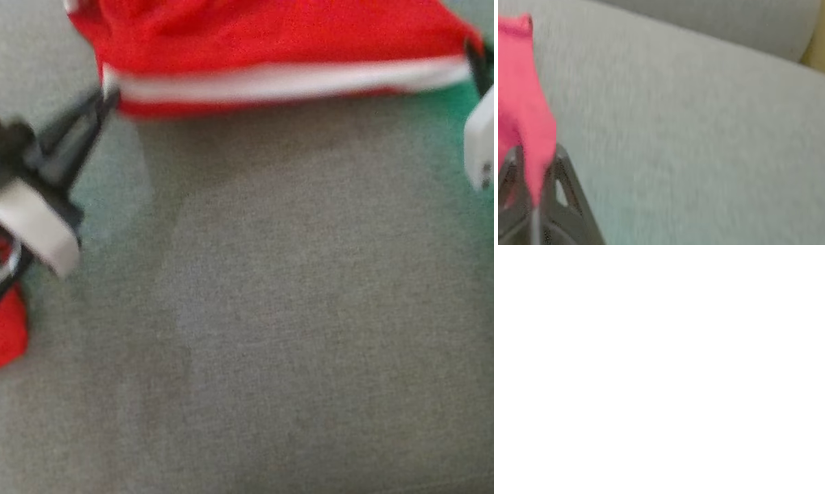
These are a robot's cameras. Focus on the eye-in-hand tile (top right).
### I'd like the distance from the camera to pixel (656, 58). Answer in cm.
23.6 centimetres.

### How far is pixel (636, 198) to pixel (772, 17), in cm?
31.8 centimetres.

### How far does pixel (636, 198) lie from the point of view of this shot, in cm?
17.2 centimetres.

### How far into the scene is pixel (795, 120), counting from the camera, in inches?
10.3 inches.

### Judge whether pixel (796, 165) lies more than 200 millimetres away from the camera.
Yes.

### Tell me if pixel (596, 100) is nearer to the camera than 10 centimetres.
No.

